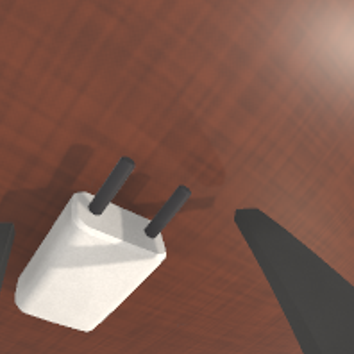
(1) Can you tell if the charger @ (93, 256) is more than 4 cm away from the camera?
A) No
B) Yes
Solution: B)
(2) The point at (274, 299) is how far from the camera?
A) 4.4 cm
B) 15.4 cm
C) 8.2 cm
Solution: B)
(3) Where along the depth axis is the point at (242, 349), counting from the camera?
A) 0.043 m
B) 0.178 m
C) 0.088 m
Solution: B)
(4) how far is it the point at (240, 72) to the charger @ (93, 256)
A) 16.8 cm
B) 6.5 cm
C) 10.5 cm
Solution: B)
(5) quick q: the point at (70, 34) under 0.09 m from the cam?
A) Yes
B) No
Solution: A)
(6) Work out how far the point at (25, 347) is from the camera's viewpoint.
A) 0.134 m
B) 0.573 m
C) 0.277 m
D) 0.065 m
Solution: A)
